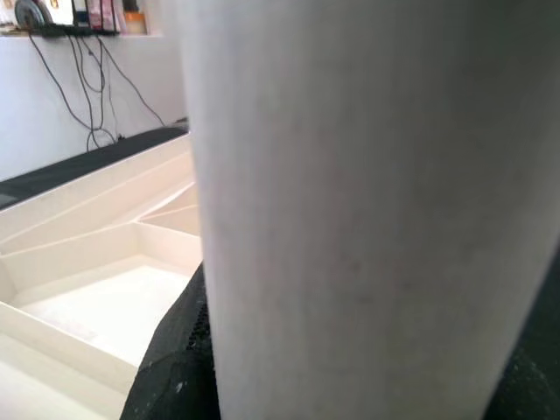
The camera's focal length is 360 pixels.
distance camera pixel <488, 108>
No need to be exact.
Answer: ~43mm.
depth of pixel <447, 331>
No need to be exact.
Answer: ~54mm.
So how far away from us is pixel <356, 244> in this picture? No need to be exact.
Answer: ~49mm.
Please report the distance between the lens and pixel <383, 98>. No need to be exact.
Answer: ~43mm.
How far does pixel <491, 325> lie from the point of view of this shot? No need to be exact.
Answer: ~57mm.
